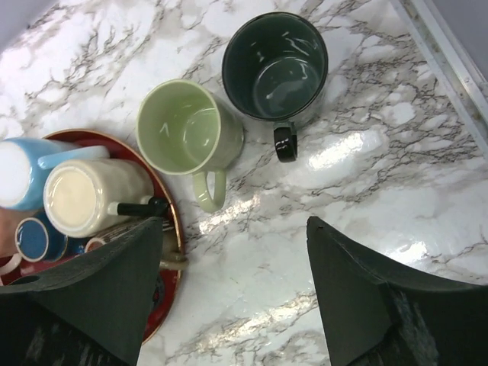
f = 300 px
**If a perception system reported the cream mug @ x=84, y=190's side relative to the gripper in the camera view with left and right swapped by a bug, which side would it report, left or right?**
right

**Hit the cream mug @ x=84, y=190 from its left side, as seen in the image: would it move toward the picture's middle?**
yes

